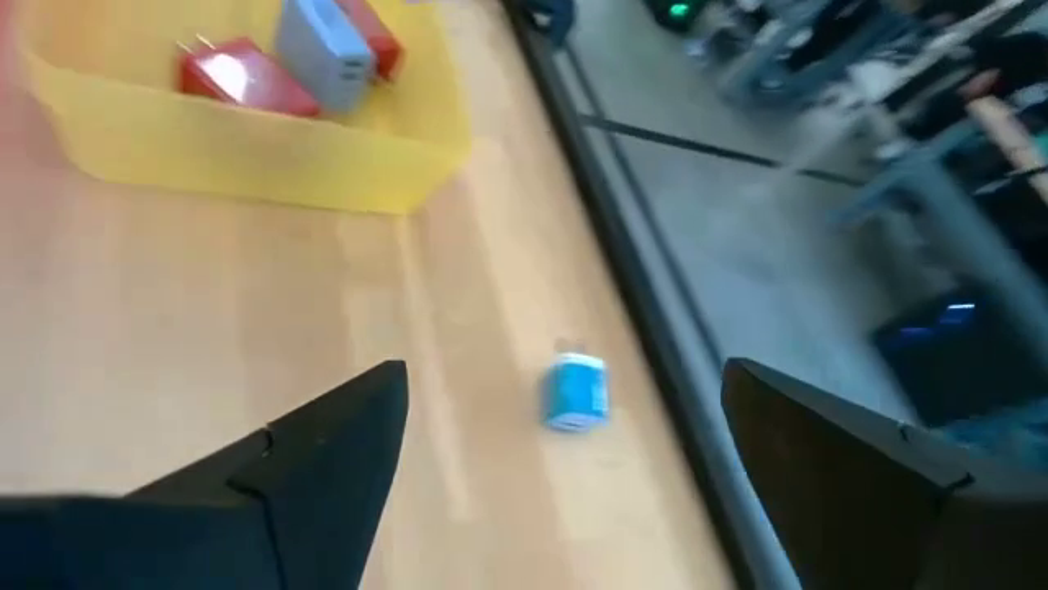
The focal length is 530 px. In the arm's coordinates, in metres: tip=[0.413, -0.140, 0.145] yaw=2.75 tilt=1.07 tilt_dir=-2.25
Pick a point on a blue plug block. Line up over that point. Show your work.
Blue plug block: at (577, 408)
Spot straight below the gripper: (372, 539)
Offset right in the image ≈ 0.090 m
Offset up in the image ≈ 0.068 m
Image right, in the arm's axes = (cos(yaw), sin(yaw)) = (cos(2.75), sin(2.75)) = (-0.924, 0.382)
Image up, in the arm's axes = (-sin(yaw), cos(yaw)) = (-0.382, -0.924)
Move = offset right × image right + offset up × image up = 0.090 × (-0.924, 0.382) + 0.068 × (-0.382, -0.924) = (-0.109, -0.028) m
Goal = tip + move = (0.413, -0.140) + (-0.109, -0.028) = (0.304, -0.168) m
Distance to move = √((-0.109)² + (-0.028)²) = 0.113 m
Lined up before the move (within 0.02 m)? 0.113 ≥ 0.02, so no
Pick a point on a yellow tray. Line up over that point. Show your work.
Yellow tray: at (143, 133)
Spot straight below the gripper: (372, 539)
Offset right in the image ≈ -0.133 m
Offset up in the image ≈ 0.136 m
Image right, in the arm's axes = (cos(yaw), sin(yaw)) = (cos(2.75), sin(2.75)) = (-0.924, 0.382)
Image up, in the arm's axes = (-sin(yaw), cos(yaw)) = (-0.382, -0.924)
Move = offset right × image right + offset up × image up = -0.133 × (-0.924, 0.382) + 0.136 × (-0.382, -0.924) = (0.071, -0.176) m
Goal = tip + move = (0.413, -0.140) + (0.071, -0.176) = (0.484, -0.316) m
Distance to move = √(0.071² + (-0.176)²) = 0.190 m
Lined up before the move (within 0.02 m)? 0.190 ≥ 0.02, so no
